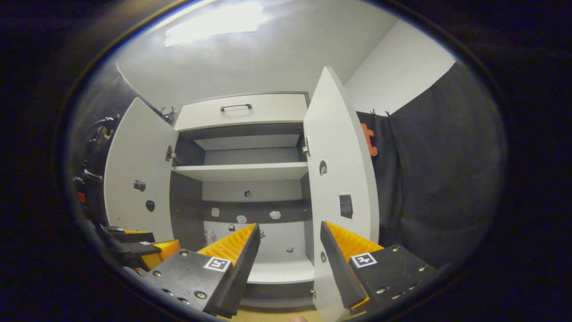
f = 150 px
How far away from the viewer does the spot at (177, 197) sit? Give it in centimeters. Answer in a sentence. Its depth is about 35.1 cm.
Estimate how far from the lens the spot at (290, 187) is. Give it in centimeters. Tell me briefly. 64.7 cm.
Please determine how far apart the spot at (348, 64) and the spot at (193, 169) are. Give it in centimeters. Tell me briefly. Roughly 188.6 cm in a straight line.
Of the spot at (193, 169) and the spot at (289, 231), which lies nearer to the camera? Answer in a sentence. The spot at (193, 169) is the nearer one.
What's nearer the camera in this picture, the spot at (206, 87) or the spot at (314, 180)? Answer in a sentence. It's the spot at (314, 180).
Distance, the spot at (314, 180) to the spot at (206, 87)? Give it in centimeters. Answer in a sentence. I get 171.8 cm.
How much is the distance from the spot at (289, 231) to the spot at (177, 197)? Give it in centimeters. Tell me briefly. ~49.1 cm
